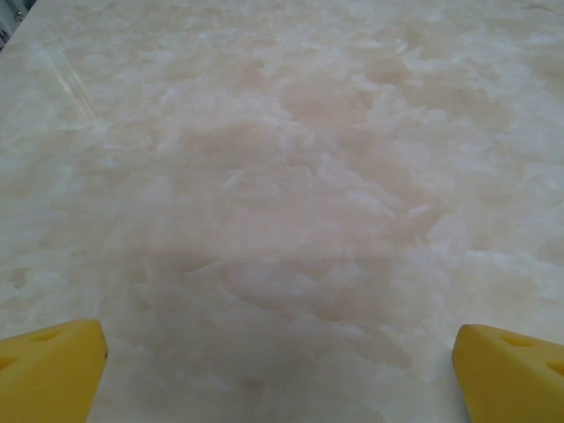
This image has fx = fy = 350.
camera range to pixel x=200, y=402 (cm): 15.9
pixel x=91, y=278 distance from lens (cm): 19.5
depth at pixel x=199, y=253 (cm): 20.1
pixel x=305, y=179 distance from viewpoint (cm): 22.6
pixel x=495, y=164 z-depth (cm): 22.5
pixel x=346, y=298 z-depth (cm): 18.2
